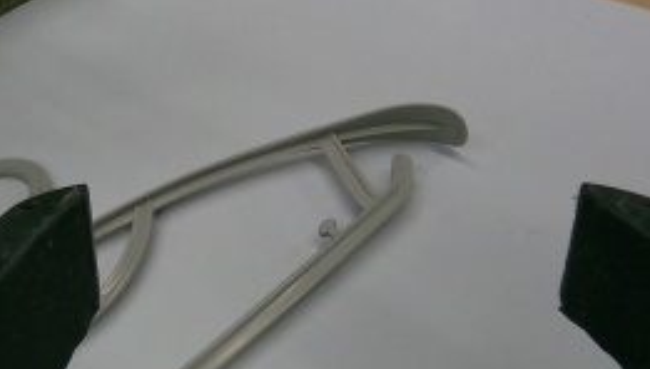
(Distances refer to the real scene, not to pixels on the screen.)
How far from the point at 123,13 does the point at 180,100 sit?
0.117m

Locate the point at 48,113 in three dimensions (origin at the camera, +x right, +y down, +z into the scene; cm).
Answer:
(-17.2, -4.4, 32.1)

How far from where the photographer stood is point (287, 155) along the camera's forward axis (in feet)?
0.943

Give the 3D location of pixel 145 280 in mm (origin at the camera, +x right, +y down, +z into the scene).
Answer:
(-84, 45, 247)

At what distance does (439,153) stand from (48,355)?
249 mm

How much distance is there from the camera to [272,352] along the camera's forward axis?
226mm

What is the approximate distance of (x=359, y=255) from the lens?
0.257 meters

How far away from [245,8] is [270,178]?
167 millimetres

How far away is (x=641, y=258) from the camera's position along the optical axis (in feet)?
0.266

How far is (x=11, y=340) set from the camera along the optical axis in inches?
2.57

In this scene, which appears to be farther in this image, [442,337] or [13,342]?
[442,337]

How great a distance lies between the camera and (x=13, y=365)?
66 mm

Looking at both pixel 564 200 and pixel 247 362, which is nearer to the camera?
pixel 247 362

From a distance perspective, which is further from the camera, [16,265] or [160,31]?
[160,31]

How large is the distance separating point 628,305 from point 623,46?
325 millimetres

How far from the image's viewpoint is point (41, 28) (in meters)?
0.380

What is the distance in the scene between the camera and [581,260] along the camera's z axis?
0.092 m

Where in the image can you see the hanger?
[267,305]
